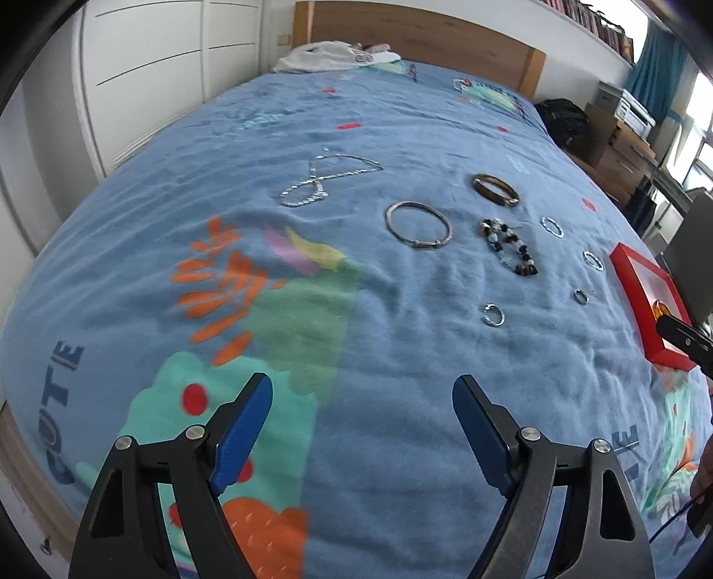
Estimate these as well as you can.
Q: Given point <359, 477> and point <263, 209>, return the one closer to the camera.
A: Point <359, 477>.
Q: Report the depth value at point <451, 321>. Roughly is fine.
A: 21 cm.
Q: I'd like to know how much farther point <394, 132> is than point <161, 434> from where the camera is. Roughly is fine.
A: 29 cm.
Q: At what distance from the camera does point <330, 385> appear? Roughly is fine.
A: 17 cm.
